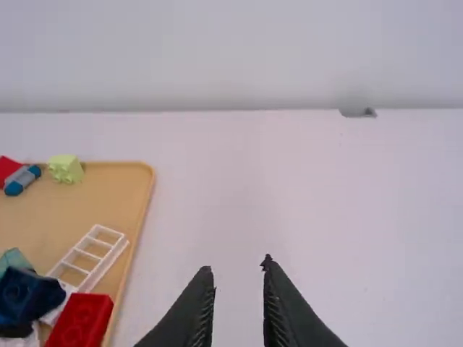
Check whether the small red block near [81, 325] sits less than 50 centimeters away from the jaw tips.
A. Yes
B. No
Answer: A.
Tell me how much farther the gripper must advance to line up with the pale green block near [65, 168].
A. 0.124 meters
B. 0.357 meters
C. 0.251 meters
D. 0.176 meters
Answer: C.
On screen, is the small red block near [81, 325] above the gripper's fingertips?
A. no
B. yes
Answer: A.
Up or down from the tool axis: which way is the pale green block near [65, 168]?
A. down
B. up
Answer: A.
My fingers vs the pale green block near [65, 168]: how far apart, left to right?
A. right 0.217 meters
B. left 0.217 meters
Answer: B.
